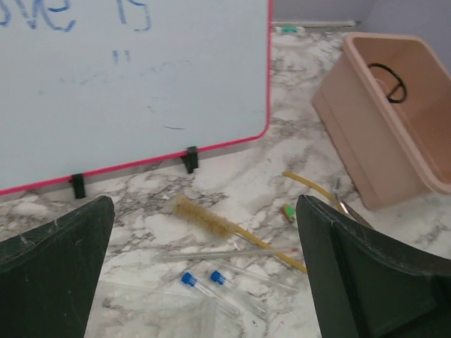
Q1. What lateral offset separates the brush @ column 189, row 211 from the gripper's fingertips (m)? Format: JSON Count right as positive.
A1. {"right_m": -0.03}

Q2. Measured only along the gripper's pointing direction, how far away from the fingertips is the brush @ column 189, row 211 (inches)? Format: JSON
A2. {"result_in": 6}

